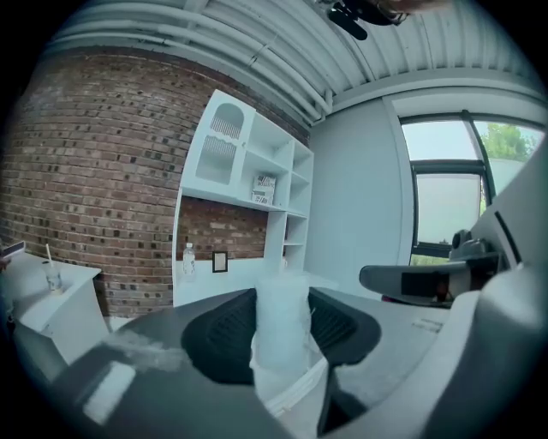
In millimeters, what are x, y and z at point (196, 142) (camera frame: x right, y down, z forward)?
(-398, -389, 523)

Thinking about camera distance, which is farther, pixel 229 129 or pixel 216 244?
pixel 216 244

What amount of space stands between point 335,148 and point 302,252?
1216 millimetres

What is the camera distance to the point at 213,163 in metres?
0.60

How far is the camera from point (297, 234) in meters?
1.19

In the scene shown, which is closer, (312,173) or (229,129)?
(229,129)

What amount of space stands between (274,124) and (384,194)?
3.538ft

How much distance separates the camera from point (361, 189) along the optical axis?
1.08 meters

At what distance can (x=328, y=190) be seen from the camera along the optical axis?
4.376 feet

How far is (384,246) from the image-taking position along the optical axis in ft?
2.92

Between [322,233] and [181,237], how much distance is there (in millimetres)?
1265

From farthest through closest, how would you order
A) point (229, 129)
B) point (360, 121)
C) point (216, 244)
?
point (360, 121)
point (216, 244)
point (229, 129)

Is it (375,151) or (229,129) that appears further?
(375,151)

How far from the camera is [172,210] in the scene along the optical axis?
717 millimetres

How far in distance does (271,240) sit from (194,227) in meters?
0.59

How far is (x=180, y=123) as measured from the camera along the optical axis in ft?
2.19

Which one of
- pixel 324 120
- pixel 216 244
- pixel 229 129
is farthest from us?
pixel 324 120

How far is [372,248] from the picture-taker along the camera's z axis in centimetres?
96.4

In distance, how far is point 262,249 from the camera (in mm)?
1200

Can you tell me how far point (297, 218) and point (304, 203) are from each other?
0.498 feet

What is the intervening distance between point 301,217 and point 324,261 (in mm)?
551

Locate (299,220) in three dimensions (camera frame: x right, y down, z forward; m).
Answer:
(0.210, -0.002, 1.191)

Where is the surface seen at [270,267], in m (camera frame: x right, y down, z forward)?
(-0.054, 0.387, 1.028)
